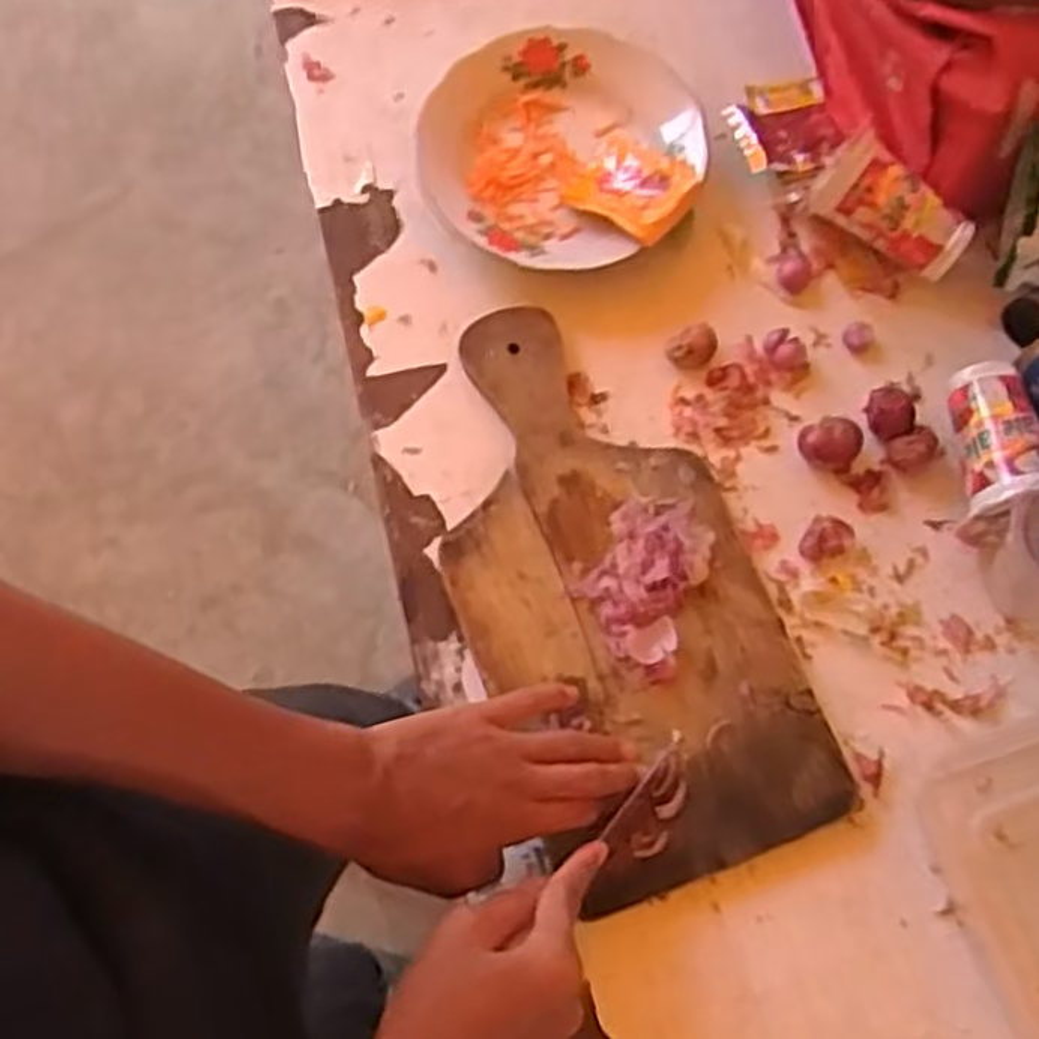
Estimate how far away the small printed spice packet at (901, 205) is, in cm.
67.2
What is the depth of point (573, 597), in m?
0.612
